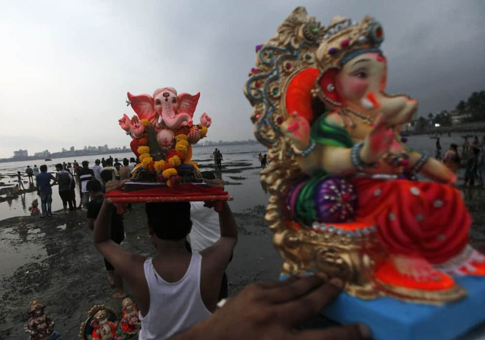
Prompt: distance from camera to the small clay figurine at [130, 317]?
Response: ~165.1cm

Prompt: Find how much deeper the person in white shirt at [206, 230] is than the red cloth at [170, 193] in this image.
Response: ~27.9cm

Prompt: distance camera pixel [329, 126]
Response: ~87.3cm

